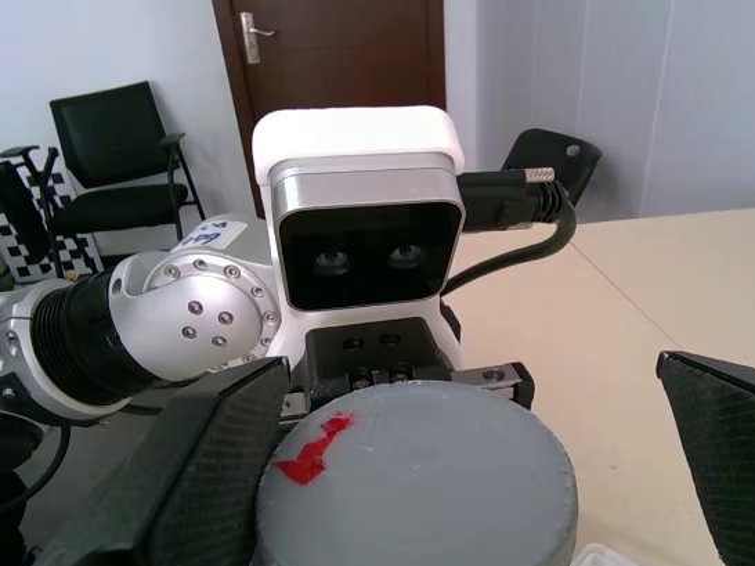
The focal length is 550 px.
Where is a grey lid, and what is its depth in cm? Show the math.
Position in the image: (425, 545)
Endpoints: (259, 520), (575, 520)
Apparent size = 575 - 259 = 316 px
Real size ≈ 4.4 cm
Distance = focal length × real size / apparent size = 550 × 4.4 / 316 = 7.7 cm
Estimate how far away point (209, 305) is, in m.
0.21
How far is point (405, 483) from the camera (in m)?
0.08
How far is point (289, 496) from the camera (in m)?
0.08
